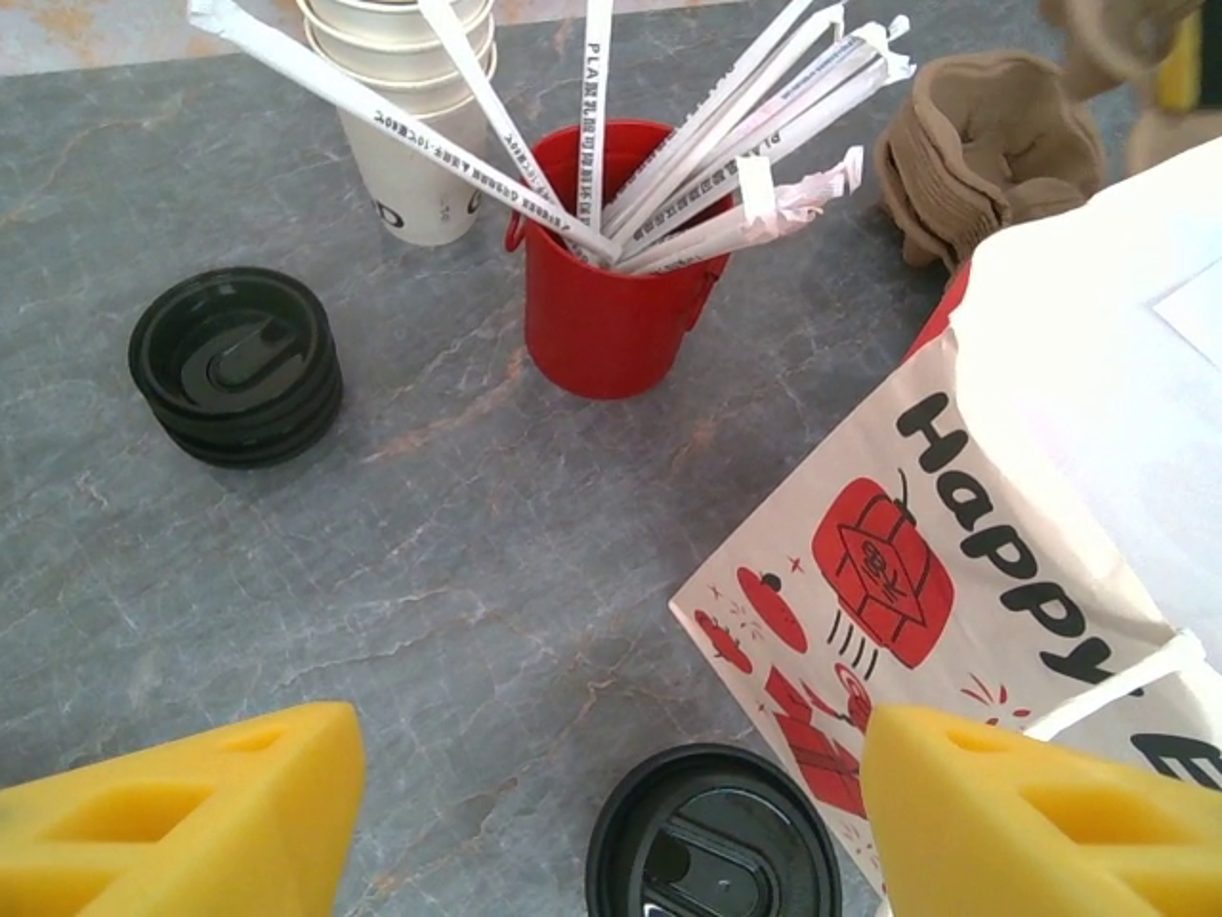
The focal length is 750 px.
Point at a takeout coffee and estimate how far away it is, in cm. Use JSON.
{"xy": [711, 841], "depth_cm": 25.0}
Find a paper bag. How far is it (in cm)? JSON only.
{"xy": [993, 497], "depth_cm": 14.4}
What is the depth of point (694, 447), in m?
0.422
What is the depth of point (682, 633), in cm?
38.0
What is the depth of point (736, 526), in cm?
40.6
